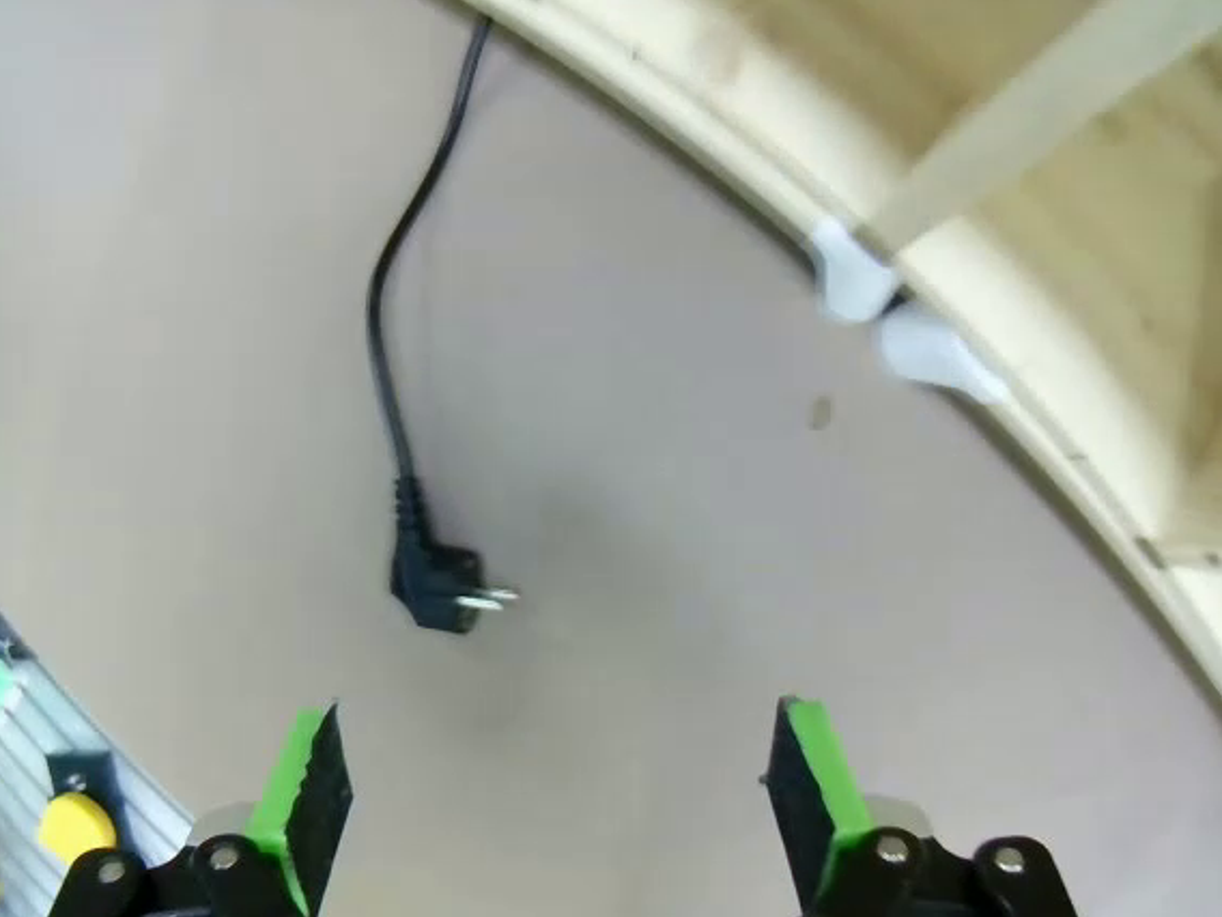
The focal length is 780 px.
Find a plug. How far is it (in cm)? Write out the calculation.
Position in the image: (435, 577)
Endpoints: (393, 594), (450, 544)
Size in pixels = √((450 - 393)² + (594 - 544)²) = 76 px
Real size ≈ 3.3 cm
Distance from the camera = focal length × real size / size in pixels = 780 × 3.3 / 76 = 33.9 cm
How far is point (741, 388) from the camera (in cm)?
34.1
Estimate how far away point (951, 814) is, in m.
0.339
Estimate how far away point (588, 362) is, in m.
0.344
